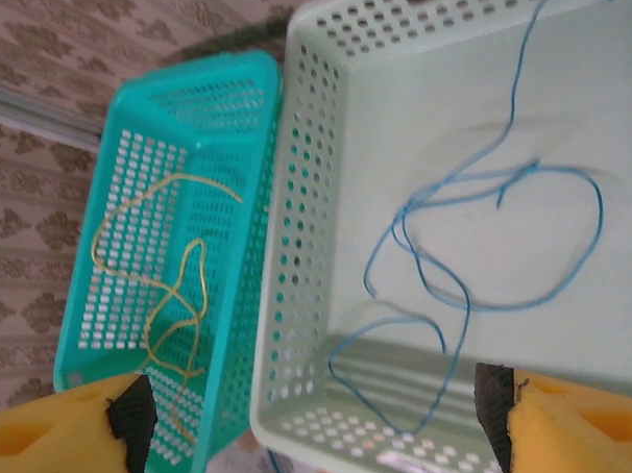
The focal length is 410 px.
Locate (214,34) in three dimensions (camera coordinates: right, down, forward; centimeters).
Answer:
(-11.2, -22.2, 44.3)

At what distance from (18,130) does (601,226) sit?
0.795 meters

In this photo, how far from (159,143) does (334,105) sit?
23.6 centimetres

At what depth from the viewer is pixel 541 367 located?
0.263 metres

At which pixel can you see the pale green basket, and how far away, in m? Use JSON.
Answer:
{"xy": [290, 299], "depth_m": 0.324}

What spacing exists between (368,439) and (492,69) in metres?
0.286

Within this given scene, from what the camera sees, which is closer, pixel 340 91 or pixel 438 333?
pixel 438 333

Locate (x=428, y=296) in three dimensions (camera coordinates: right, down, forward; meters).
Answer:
(0.086, 0.046, 0.314)

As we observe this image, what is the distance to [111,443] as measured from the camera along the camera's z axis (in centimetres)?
7.5

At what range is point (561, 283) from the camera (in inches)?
10.33

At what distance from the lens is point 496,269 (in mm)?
287

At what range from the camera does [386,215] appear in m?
0.345

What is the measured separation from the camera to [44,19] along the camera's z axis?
1.429 ft

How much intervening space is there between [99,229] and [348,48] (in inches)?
12.84

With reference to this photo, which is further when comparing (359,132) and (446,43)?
(359,132)

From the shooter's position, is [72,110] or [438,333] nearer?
[438,333]

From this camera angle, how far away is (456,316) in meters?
0.299

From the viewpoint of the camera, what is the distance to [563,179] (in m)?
0.270
